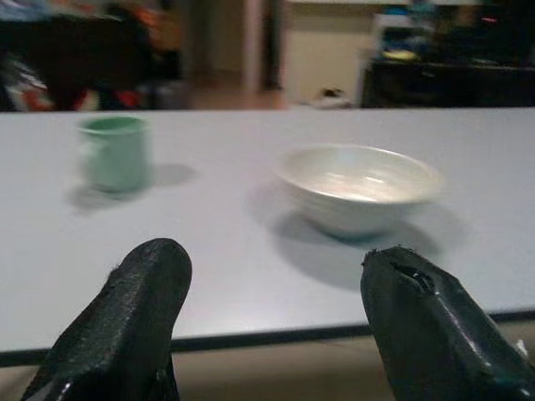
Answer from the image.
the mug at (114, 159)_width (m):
0.074
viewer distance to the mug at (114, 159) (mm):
441
